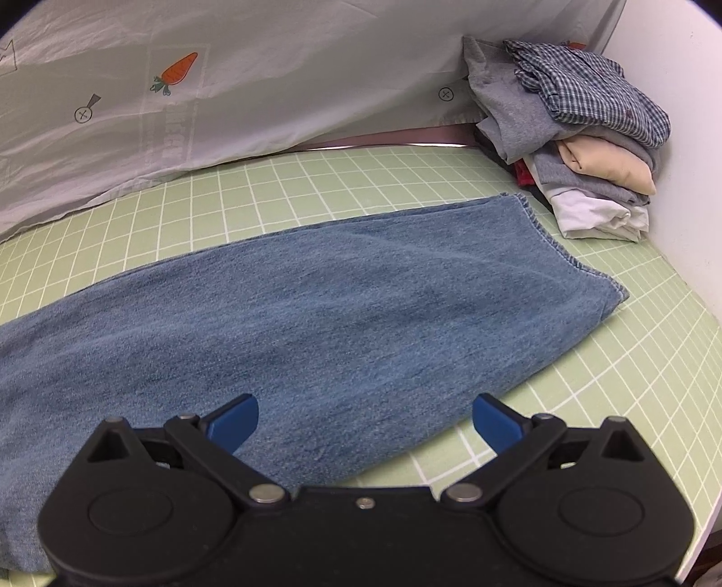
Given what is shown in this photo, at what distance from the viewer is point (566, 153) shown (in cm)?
37.8

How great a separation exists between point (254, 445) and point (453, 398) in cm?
13.2

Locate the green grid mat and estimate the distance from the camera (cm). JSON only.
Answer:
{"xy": [632, 361], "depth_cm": 27.3}

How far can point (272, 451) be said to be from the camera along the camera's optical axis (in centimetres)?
17.6

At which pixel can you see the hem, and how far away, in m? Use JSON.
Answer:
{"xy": [565, 257], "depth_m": 0.347}

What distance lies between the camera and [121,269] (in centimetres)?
26.6

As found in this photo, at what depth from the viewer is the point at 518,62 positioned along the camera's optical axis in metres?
0.403

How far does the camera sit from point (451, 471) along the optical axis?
7.64 inches

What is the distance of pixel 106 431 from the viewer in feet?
0.215

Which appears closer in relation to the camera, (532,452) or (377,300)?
(532,452)

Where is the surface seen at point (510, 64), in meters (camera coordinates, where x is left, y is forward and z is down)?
(-0.237, 0.416, -0.414)

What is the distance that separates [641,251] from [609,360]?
32.8 centimetres

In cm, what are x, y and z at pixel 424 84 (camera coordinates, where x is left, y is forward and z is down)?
(-8.7, 43.6, -35.6)

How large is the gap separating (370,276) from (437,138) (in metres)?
0.395

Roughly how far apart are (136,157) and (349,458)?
0.453m

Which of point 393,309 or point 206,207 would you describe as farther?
point 206,207

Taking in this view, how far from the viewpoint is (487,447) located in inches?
8.12

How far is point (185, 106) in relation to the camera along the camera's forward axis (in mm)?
325

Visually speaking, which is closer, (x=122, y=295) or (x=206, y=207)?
(x=122, y=295)
